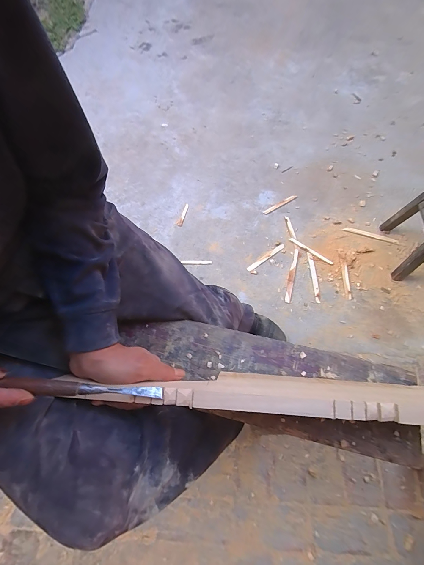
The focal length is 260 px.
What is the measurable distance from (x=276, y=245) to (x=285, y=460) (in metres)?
0.85

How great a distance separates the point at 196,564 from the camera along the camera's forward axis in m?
0.76

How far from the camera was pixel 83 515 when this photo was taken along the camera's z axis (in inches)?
10.03

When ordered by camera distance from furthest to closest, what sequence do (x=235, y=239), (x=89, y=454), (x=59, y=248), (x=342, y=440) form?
(x=235, y=239) → (x=342, y=440) → (x=59, y=248) → (x=89, y=454)

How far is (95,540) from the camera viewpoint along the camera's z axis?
0.841 ft

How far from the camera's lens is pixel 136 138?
5.028 feet

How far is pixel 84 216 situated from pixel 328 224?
1240 mm

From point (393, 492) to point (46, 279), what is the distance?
1.20 m

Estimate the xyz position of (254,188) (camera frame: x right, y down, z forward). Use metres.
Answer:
(0.225, -0.492, 1.344)

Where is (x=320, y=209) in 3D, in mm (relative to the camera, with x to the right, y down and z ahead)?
(561, -376, 1318)

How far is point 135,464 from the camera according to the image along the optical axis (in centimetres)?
29.7

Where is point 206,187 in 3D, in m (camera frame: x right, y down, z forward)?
(-0.028, -0.504, 1.354)

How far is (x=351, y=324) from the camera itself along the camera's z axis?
3.466ft

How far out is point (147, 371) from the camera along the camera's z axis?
322mm

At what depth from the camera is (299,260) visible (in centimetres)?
117.1

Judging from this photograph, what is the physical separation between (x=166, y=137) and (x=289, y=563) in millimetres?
1928

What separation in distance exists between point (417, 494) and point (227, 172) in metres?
1.52

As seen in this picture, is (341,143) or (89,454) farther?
(341,143)

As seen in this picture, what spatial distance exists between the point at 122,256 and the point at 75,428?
0.795 ft

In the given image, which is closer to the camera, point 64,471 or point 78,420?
point 64,471

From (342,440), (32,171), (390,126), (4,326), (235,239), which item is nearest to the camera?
(32,171)

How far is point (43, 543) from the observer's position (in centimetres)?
78.0

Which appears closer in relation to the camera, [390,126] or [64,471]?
[64,471]
